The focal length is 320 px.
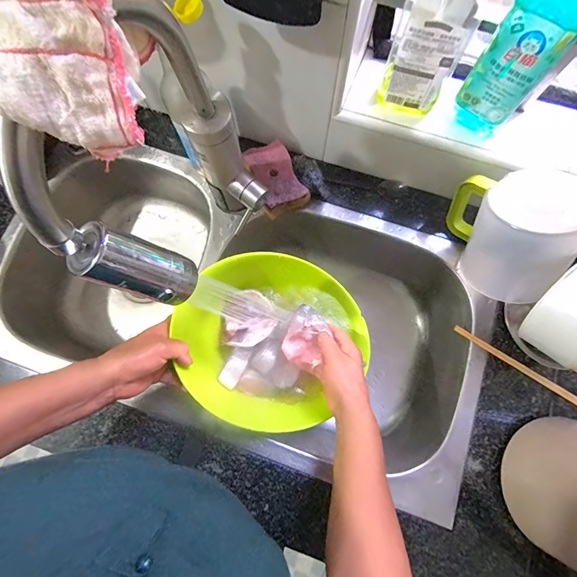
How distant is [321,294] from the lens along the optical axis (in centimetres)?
51.7

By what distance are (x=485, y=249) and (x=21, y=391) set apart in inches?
22.84

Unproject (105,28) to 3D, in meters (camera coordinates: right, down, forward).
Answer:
(-0.086, -0.122, 0.151)

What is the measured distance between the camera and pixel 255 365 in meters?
0.487

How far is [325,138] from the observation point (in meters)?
0.502

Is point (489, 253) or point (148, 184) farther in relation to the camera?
point (148, 184)

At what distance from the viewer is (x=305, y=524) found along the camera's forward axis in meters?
0.435

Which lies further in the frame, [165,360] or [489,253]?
[489,253]

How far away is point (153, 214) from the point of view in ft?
2.262

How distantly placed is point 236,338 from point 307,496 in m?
0.241

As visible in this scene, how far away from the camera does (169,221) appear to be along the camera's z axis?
2.256ft

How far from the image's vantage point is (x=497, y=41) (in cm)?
34.0

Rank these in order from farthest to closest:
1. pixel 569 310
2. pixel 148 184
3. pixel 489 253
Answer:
pixel 148 184
pixel 489 253
pixel 569 310

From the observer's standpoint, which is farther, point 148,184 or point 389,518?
point 148,184

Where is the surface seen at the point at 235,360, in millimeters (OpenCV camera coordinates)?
(-78, 105, 475)

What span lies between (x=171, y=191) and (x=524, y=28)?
23.03 inches

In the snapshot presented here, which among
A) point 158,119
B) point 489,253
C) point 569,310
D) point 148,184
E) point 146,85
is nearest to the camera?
point 569,310

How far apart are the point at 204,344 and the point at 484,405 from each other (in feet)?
1.356

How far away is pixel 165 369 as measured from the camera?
42.3cm

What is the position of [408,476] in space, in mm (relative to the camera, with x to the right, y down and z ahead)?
(164, 256, 441)

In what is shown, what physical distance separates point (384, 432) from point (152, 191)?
2.141 ft

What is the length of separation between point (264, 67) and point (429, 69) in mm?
209

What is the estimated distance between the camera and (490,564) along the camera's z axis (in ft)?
1.397
